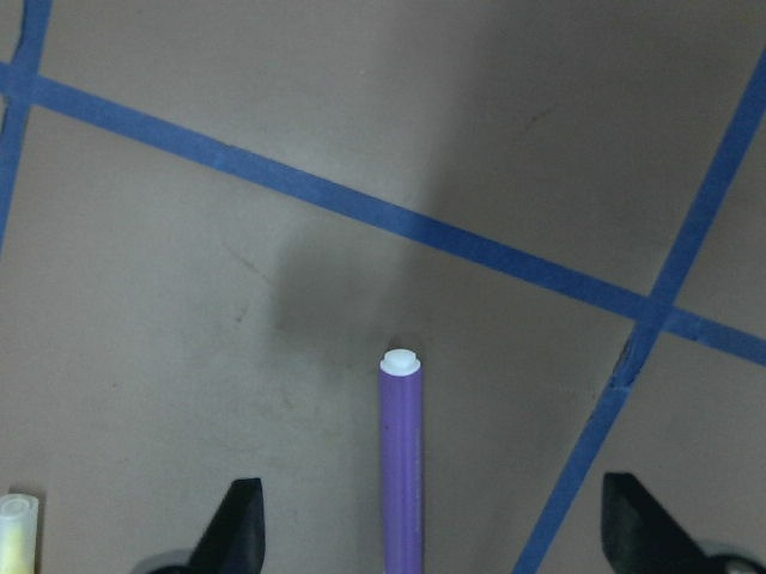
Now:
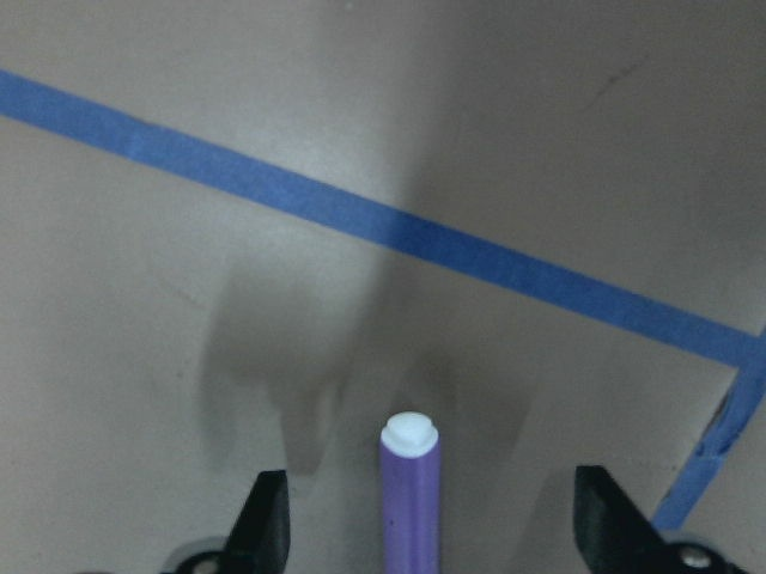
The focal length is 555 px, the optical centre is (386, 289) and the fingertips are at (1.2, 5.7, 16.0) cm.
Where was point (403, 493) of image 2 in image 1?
[396, 402]
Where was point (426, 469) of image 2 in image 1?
[411, 388]
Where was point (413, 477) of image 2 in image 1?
[402, 392]
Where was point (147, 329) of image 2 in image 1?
[218, 286]
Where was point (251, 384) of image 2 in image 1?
[293, 327]
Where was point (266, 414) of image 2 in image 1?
[304, 349]
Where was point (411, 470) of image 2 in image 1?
[401, 388]
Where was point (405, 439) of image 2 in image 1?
[397, 366]
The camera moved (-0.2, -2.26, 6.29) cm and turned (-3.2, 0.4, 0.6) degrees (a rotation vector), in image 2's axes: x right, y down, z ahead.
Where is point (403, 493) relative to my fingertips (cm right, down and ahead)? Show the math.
Same point in image 1: (396, 402)
Lens distortion: small
With the camera's turn undone = (396, 402) rotated by (3.2, -0.4, -0.6) degrees = (393, 370)
Shift in y = 370 - 493 = -123 px
Pixels from centre = 370 - 289 = 81 px
Depth = (focal length * move down - pixels from centre * move ahead) / shift = (555 * (-2.26) - 81 * 6.29) / (-123) = (-1254.3 - 509.49) / (-123) = -1763.79 / (-123) = 14.3 cm
Right of the camera = (x - centre x) * depth / focal length = (403 - 386) * 14.3 / 555 = 0.4 cm
Down from the camera = (y - centre y) * depth / focal length = (493 - 289) * 14.3 / 555 = 5.3 cm
Offset = (right, down, depth) - fingertips = (0.4, 5.3, 14.3) - (1.2, 5.7, 16.0) = (-0.8, -0.4, -1.7) cm
Between the fingers? yes
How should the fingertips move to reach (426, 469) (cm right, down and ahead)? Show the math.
Same point in image 1: (411, 388)
Lens distortion: small
With the camera's turn undone = (411, 388) rotated by (3.2, -0.4, -0.6) degrees = (408, 356)
Shift in y = 356 - 469 = -113 px
Pixels from centre = 356 - 289 = 67 px
Depth = (focal length * move down - pixels from centre * move ahead) / shift = (555 * (-2.26) - 67 * 6.29) / (-113) = (-1254.3 - 421.43) / (-113) = -1675.73 / (-113) = 14.8 cm
Right of the camera = (x - centre x) * depth / focal length = (426 - 386) * 14.8 / 555 = 1.1 cm
Down from the camera = (y - centre y) * depth / focal length = (469 - 289) * 14.8 / 555 = 4.8 cm
Offset = (right, down, depth) - fingertips = (1.1, 4.8, 14.8) - (1.2, 5.7, 16.0) = (-0.1, -0.9, -1.2) cm
Between the fingers? maybe
